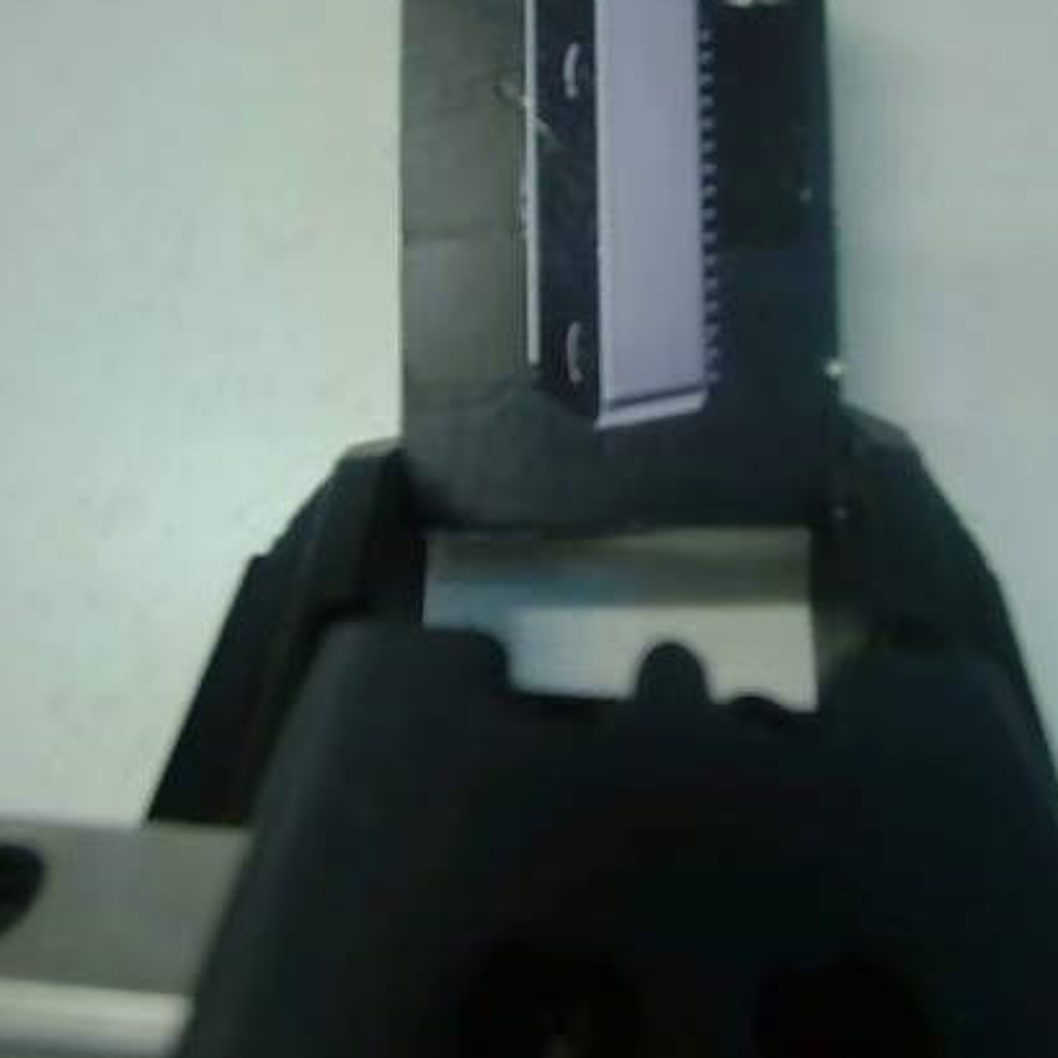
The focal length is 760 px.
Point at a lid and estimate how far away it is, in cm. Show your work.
Position in the image: (618, 166)
Endpoints: (403, 206), (829, 201)
Apparent size = √((829 - 403)² + (206 - 201)²) = 426 px
Physical size ≈ 5.6 cm
Depth = focal length · physical size / apparent size = 760 · 5.6 / 426 = 10.0 cm
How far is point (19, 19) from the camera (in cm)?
15.6
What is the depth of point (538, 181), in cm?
9.9
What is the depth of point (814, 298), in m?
0.094
